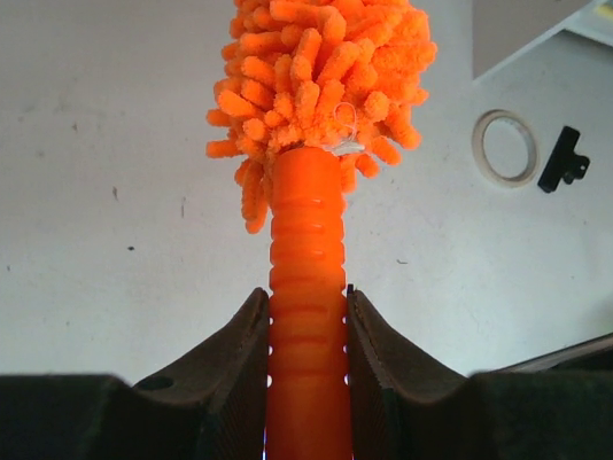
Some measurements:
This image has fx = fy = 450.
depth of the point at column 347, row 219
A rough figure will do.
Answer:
449 millimetres
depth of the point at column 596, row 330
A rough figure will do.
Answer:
542 millimetres
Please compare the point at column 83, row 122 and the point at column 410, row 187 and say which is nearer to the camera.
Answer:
the point at column 83, row 122
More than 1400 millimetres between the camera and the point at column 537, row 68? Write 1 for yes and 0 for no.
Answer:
0
